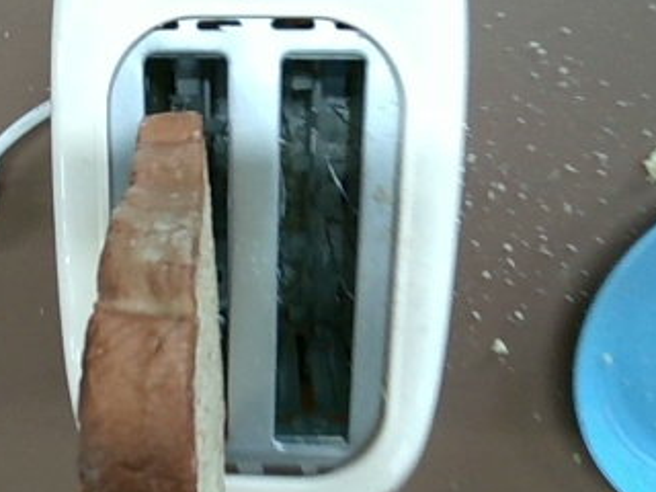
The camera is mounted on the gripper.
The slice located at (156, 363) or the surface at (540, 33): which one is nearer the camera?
slice located at (156, 363)
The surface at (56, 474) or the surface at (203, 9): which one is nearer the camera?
surface at (203, 9)
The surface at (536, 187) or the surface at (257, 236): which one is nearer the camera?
surface at (257, 236)
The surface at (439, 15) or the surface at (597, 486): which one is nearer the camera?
surface at (439, 15)
